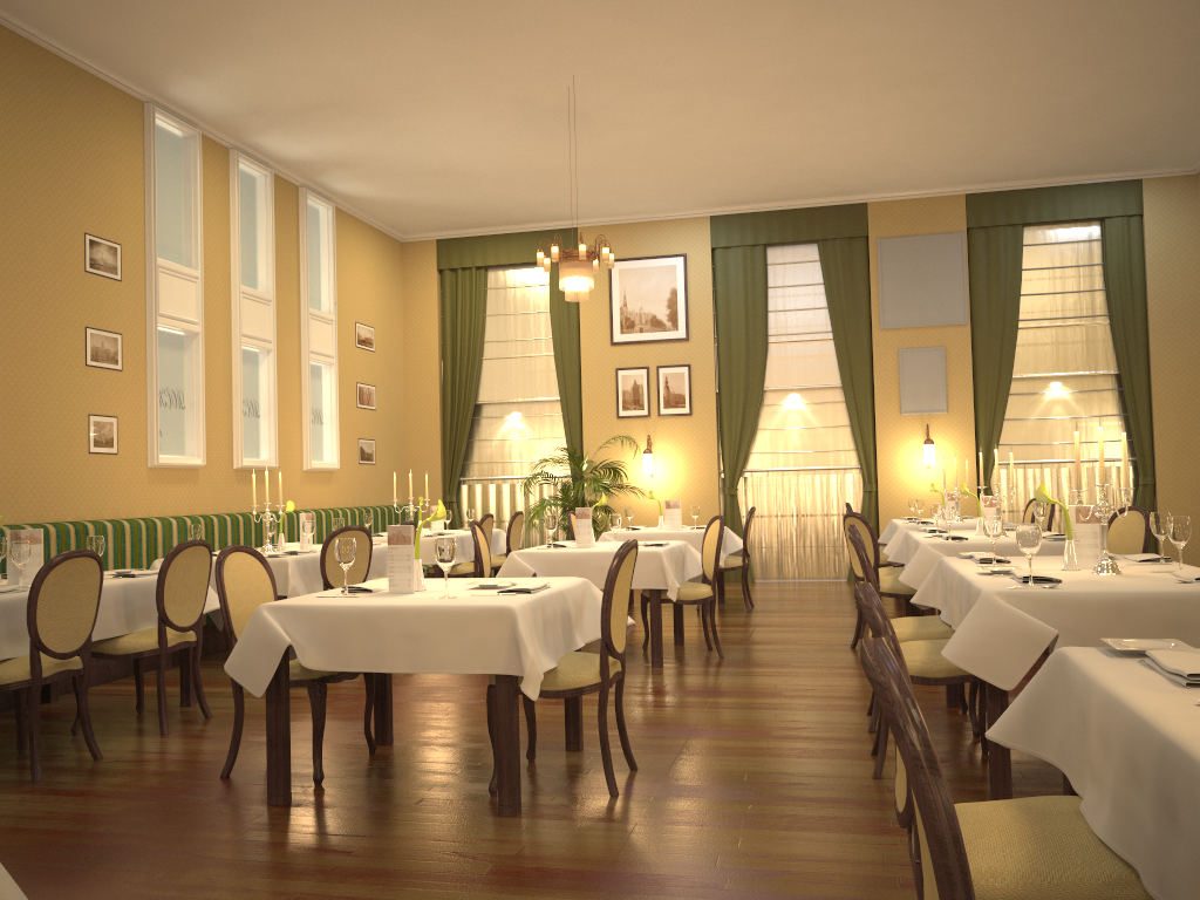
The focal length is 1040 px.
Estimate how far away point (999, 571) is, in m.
4.334
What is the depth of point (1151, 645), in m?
2.304
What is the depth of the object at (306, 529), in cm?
799.5
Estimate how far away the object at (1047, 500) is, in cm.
446.2
